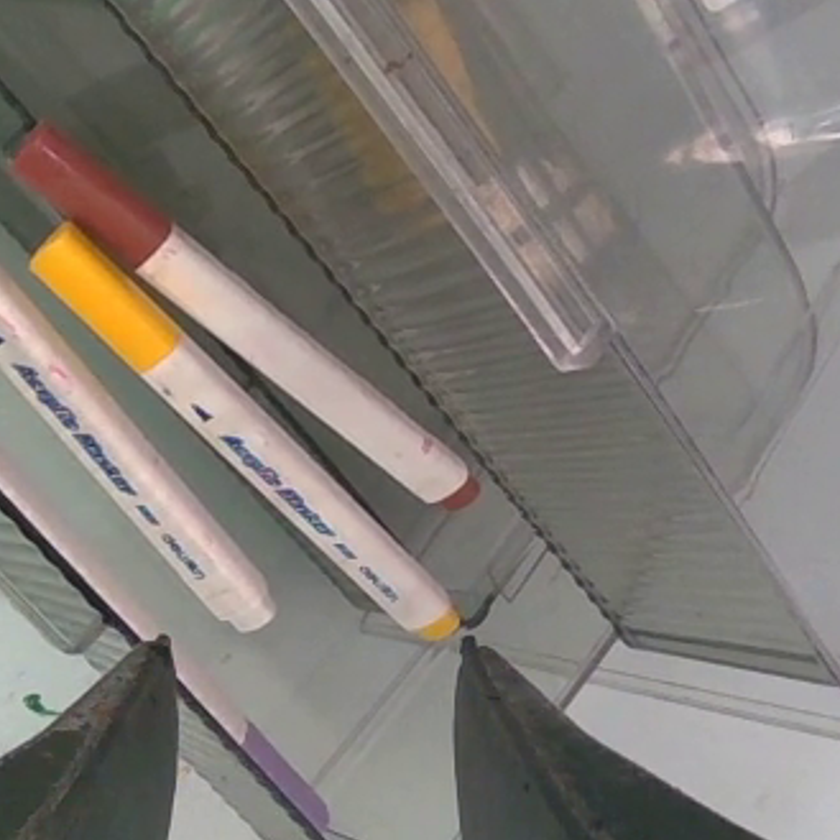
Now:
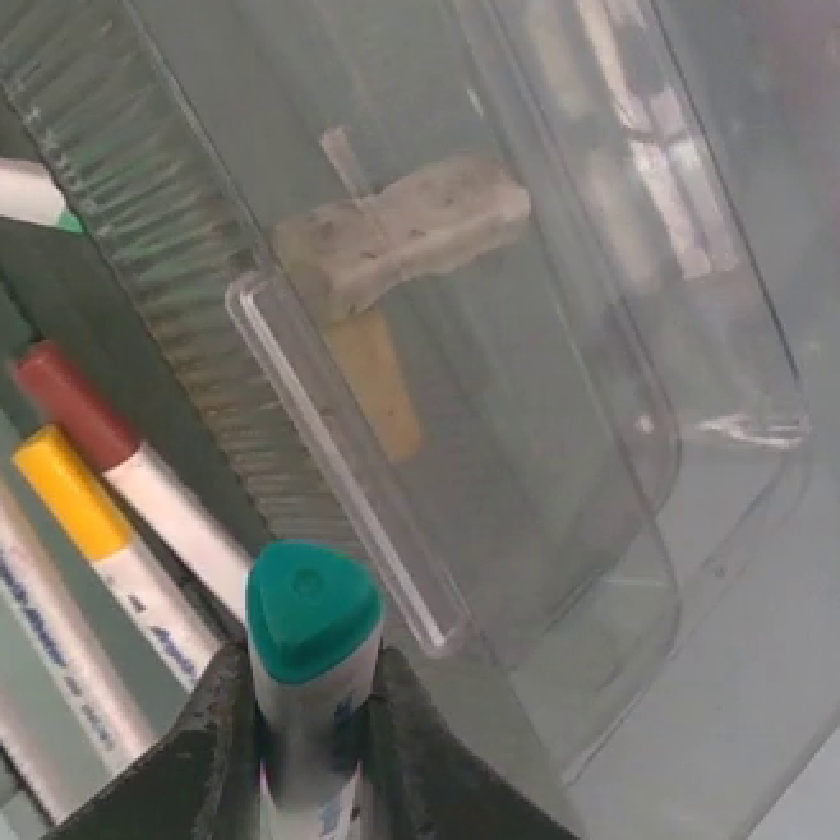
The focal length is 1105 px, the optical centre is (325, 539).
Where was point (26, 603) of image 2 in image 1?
[78, 429]
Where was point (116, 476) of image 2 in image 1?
[150, 270]
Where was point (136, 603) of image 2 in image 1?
[200, 413]
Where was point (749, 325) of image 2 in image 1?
out of view
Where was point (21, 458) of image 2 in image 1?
[39, 263]
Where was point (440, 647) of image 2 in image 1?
[575, 356]
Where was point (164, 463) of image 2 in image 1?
[202, 248]
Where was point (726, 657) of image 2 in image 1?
out of view
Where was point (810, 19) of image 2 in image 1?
out of view
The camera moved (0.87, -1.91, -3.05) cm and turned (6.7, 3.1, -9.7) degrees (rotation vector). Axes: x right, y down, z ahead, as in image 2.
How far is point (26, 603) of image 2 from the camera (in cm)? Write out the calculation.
Same point in image 1: (78, 429)
Lens distortion: small
With the camera's turn undone = (78, 429) rotated by (-6.7, -3.1, 9.7) degrees = (28, 512)
Disparity in y = 512 - 603 = -91 px
Pixels from centre = 512 - 539 = -27 px
Depth = (focal length × move down - pixels from centre × move ahead) / disparity = (1105 × (-1.91) - (-27) × (-3.05)) / (-91) = (-2110.55 - 82.35) / (-91) = -2192.9 / (-91) = 24.1 cm
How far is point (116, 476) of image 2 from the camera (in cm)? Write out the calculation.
Same point in image 1: (150, 270)
Lens distortion: small
With the camera's turn undone = (150, 270) rotated by (-6.7, -3.1, 9.7) degrees = (130, 371)
Disparity in y = 371 - 476 = -105 px
Pixels from centre = 371 - 539 = -168 px
Depth = (focal length × move down - pixels from centre × move ahead) / disparity = (1105 × (-1.91) - (-168) × (-3.05)) / (-105) = (-2110.55 - 512.4) / (-105) = -2622.95 / (-105) = 25.0 cm
